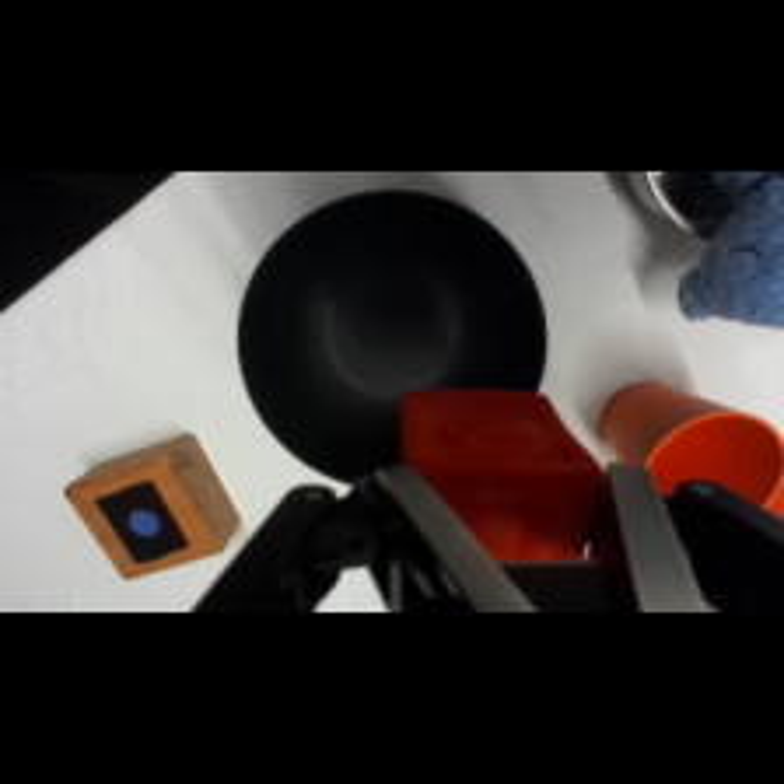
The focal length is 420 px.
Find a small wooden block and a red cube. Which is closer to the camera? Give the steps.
Small wooden block: pixel (152, 505), depth ≈ 30.4 cm
Red cube: pixel (495, 474), depth ≈ 11.3 cm
Depths: 11.3 < 30.4
Answer: red cube
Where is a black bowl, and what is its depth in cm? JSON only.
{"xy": [376, 323], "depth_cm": 29.3}
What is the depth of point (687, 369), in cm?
29.5
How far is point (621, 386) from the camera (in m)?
0.302
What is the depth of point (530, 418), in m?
0.137
